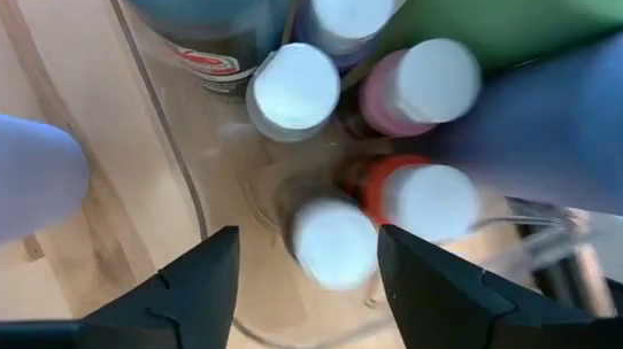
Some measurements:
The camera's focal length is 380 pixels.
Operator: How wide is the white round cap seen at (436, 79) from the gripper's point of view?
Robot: approx. 29 mm
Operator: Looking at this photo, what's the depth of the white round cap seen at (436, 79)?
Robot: approx. 122 mm
